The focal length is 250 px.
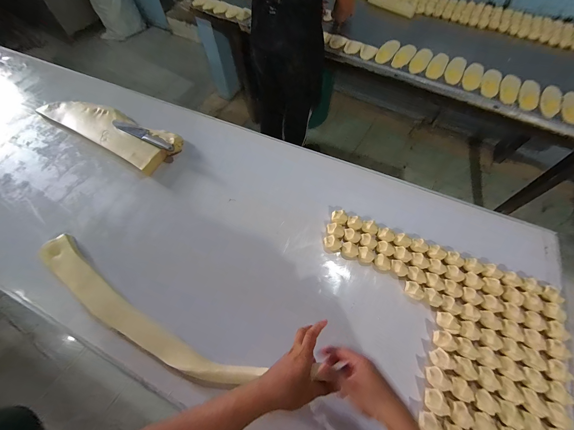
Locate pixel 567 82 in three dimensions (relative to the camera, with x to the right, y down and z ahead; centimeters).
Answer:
(125.3, -59.0, 113.7)

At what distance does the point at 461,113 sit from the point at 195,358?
2.313 meters

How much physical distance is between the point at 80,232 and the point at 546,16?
2329 mm

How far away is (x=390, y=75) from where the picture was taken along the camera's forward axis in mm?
1163

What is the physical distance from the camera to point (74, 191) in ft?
2.715

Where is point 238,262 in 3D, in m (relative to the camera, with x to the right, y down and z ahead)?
(-0.166, 0.166, 0.880)

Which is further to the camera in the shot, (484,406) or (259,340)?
(259,340)

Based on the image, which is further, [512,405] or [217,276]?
[217,276]

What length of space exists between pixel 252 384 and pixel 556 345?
665 millimetres

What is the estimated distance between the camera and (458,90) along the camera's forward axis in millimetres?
1087

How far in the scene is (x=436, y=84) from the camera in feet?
3.659

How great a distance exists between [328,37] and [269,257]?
1.099 meters

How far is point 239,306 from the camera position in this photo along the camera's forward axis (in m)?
0.875

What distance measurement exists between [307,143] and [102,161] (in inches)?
62.45

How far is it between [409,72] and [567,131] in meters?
0.640

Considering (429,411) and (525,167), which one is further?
(525,167)

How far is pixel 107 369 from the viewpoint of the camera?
1340 mm

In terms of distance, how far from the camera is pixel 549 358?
1.838 ft

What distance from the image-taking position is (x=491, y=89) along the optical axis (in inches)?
42.32

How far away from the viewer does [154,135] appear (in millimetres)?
899

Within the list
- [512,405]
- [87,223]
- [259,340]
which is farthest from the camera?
[259,340]

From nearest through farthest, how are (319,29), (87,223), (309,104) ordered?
(87,223), (319,29), (309,104)

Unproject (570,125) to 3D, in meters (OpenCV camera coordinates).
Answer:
(1.088, -0.343, 0.979)
